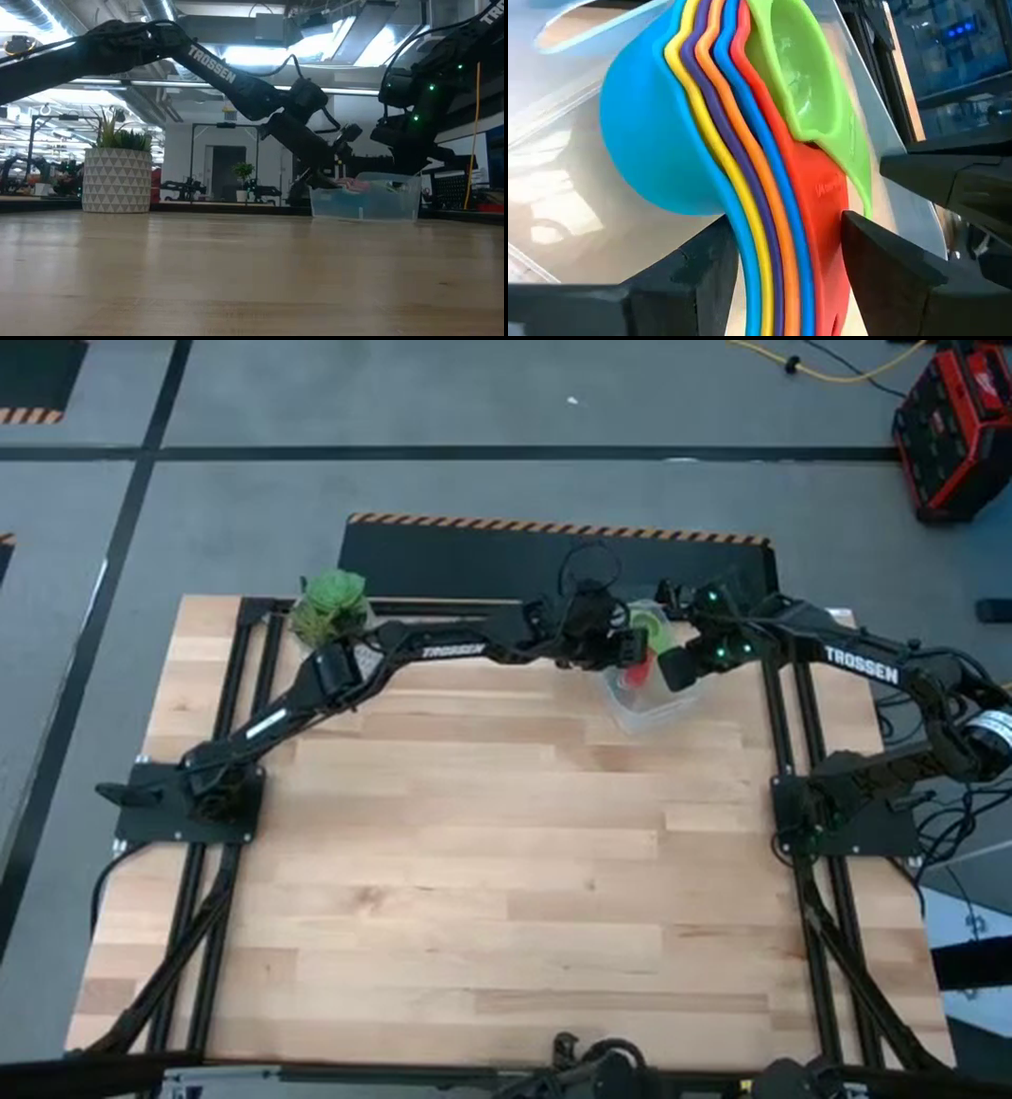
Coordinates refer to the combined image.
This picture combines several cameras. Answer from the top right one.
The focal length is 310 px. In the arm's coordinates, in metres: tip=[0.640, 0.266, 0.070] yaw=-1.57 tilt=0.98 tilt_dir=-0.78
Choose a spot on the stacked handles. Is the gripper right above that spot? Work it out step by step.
Stacked handles: at (785, 251)
Going straight down, the gripper lands at: (788, 222)
Offset right in the image ≈ -0.015 m
Offset up in the image ≈ -0.010 m
Image right, in the arm's axes = (cos(yaw), sin(yaw)) = (cos(-1.57), sin(-1.57)) = (0.001, -1.000)
Image up, in the arm's axes = (-sin(yaw), cos(yaw)) = (1.000, 0.001)
Move = offset right × image right + offset up × image up = -0.015 × (0.001, -1.000) + (-0.010) × (1.000, 0.001) = (-0.010, 0.015) m
New position = tip + move = (0.640, 0.266) + (-0.010, 0.015) = (0.630, 0.281) m
Length of the move = √((-0.010)² + 0.015²) = 0.018 m
Lined up (within 0.02 m)? 0.018 < 0.02, so yes
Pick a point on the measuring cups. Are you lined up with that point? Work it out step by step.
Measuring cups: at (738, 118)
Going straight down, the gripper lands at: (788, 222)
Offset right in the image ≈ -0.036 m
Offset up in the image ≈ 0.024 m
Image right, in the arm's axes = (cos(yaw), sin(yaw)) = (cos(-1.57), sin(-1.57)) = (0.001, -1.000)
Image up, in the arm's axes = (-sin(yaw), cos(yaw)) = (1.000, 0.001)
Move = offset right × image right + offset up × image up = -0.036 × (0.001, -1.000) + 0.024 × (1.000, 0.001) = (0.024, 0.036) m
New position = tip + move = (0.640, 0.266) + (0.024, 0.036) = (0.664, 0.302) m
Length of the move = √(0.024² + 0.036²) = 0.043 m
Lined up (within 0.02 m)? 0.043 ≥ 0.02, so no
